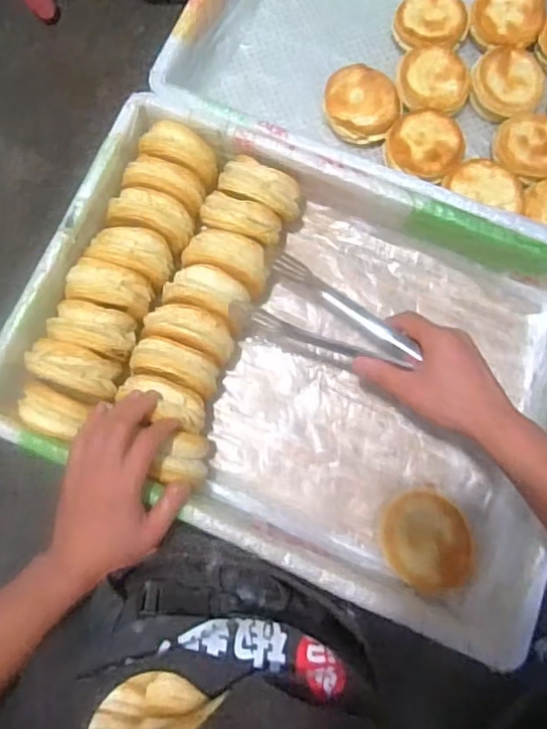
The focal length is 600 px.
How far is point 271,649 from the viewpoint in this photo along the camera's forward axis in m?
0.43

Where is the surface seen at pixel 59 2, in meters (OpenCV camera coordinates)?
(-0.635, -1.071, 1.583)

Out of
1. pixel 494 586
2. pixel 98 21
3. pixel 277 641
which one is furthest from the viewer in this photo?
pixel 98 21

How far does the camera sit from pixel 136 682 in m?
0.39

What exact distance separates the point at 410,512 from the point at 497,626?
0.412 feet

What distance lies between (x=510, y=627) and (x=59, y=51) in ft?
5.95

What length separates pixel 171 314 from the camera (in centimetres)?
65.5

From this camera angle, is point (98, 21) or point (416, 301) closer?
point (416, 301)

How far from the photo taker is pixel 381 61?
0.77 metres

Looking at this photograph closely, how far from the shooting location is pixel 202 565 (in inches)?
21.10

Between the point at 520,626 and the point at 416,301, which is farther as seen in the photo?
the point at 416,301

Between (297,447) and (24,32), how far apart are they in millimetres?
1631

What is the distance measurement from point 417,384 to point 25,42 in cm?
170.4

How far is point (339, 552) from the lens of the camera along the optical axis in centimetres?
71.7

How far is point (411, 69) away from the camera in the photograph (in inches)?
29.38

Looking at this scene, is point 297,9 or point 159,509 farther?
point 297,9

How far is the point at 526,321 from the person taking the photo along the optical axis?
29.21 inches

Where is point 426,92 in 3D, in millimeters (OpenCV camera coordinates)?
(205, -364, 743)

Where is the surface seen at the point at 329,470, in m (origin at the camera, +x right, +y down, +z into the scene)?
(0.065, 0.115, 0.734)

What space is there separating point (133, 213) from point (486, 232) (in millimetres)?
402

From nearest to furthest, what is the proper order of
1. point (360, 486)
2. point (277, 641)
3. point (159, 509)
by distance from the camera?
point (277, 641) → point (159, 509) → point (360, 486)

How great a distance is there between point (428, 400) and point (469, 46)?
545 millimetres

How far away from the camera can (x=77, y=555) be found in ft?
1.88
